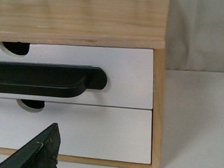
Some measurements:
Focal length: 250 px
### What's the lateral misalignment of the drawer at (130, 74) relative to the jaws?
15 millimeters to the left.

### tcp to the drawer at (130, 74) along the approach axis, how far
164 millimeters.

